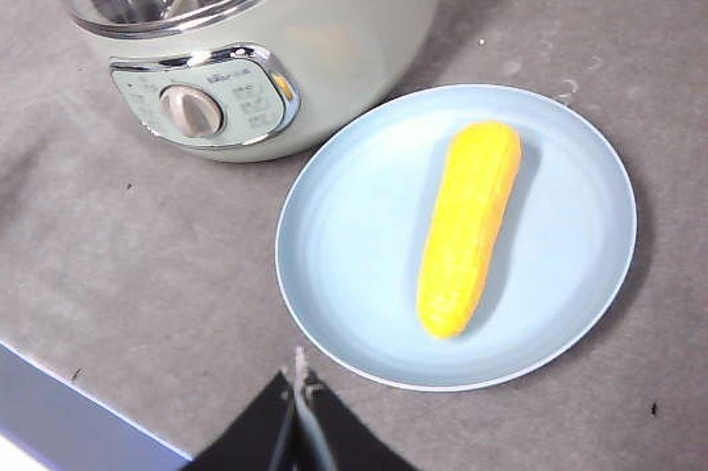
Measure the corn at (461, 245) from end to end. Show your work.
Physical span ≈ 12.8 cm
Opposite edges: (438, 337), (492, 122)
Span in the image = √((492 − 438)² + (337 − 122)²) = 222 px
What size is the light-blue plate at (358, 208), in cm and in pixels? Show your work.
Physical span ≈ 20.0 cm
Opposite edges: (277, 238), (634, 238)
Span in the image = 634 − 277 = 357 px
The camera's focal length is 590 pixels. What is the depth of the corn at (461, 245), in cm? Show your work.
Distance from the camera = focal length × physical span / span in the image = 590 × 12.8 / 222 = 34.0 cm
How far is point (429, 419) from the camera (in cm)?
31.6
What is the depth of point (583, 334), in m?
0.292
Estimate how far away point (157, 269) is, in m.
0.433
